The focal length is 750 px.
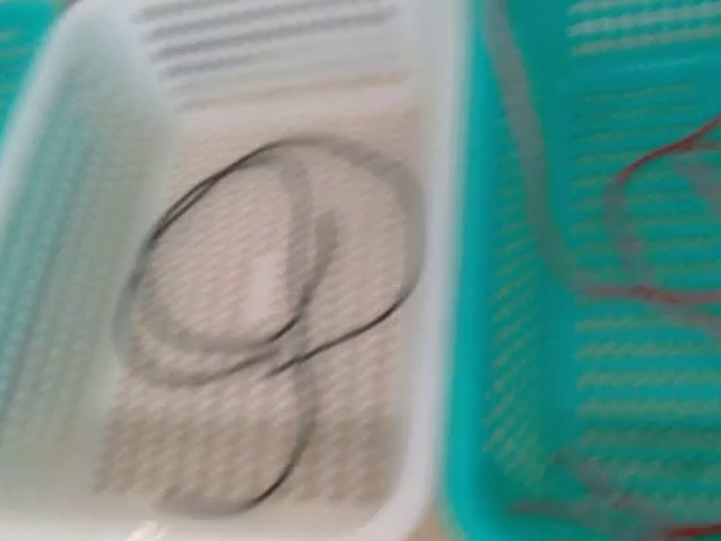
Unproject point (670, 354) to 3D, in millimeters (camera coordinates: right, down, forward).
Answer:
(152, 41, 369)

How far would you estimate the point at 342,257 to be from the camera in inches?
17.68

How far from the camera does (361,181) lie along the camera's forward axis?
47.4 cm

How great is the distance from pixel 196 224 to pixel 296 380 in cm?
14.1

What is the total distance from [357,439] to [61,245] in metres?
0.21

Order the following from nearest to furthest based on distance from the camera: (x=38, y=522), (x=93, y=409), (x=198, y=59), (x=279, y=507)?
(x=38, y=522) < (x=279, y=507) < (x=93, y=409) < (x=198, y=59)

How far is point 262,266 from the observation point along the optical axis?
462 millimetres

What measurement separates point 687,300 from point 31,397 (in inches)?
13.92

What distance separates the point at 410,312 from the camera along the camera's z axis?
41.5cm

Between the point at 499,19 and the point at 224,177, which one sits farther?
the point at 224,177

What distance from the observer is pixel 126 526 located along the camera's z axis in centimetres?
29.4

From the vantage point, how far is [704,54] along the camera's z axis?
0.45 metres

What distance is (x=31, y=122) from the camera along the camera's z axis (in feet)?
1.46

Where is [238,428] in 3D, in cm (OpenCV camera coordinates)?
(-6.8, 8.8, 41.1)

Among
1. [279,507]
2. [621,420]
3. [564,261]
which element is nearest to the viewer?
[621,420]

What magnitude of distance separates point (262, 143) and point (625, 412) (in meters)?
0.29

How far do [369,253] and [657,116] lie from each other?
0.603 ft

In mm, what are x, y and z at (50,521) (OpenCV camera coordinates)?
(-131, 105, 304)

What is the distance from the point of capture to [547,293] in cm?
38.8

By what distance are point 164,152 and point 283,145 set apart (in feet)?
0.29

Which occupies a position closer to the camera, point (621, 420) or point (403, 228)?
point (621, 420)

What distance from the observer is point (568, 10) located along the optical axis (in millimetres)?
446

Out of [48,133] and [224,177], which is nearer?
[48,133]
